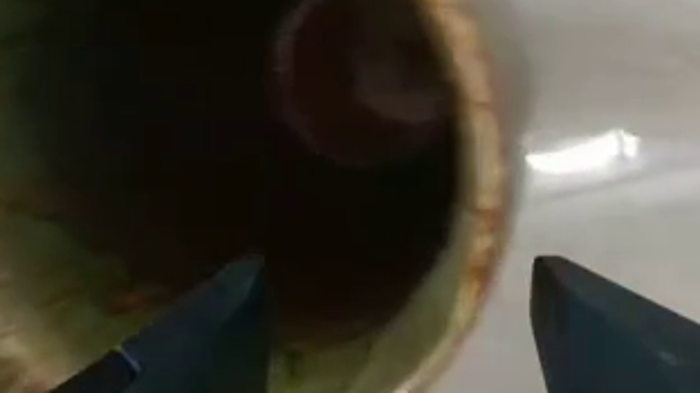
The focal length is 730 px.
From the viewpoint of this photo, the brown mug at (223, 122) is 19.0 cm away.
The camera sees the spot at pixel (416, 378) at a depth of 10.5 cm.
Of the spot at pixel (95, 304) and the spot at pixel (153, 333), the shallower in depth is the spot at pixel (153, 333).
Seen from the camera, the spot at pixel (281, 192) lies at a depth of 19.6 cm.
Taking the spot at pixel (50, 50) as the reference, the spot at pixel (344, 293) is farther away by 2.2 cm.
